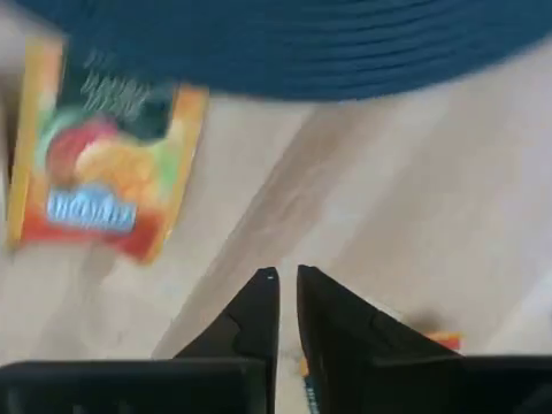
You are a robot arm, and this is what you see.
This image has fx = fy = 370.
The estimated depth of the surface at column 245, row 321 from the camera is 70 millimetres.
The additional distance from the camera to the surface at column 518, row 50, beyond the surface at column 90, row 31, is 27 millimetres.
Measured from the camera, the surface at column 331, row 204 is 159 millimetres away.
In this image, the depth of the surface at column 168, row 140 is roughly 141 millimetres.
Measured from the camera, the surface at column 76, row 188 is 138 millimetres away.
